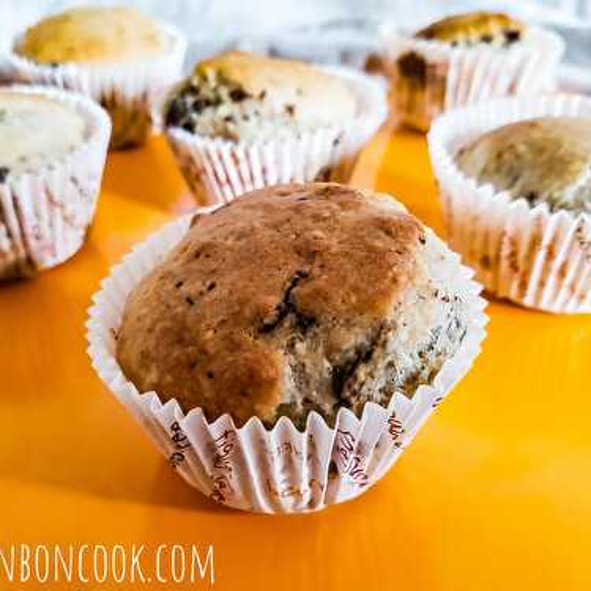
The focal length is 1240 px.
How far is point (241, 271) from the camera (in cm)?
21.9
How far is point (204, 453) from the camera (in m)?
0.217
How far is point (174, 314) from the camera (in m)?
0.219
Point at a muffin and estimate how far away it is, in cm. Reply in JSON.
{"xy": [287, 341], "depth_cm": 21.2}
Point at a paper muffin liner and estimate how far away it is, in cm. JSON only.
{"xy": [282, 446], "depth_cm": 20.9}
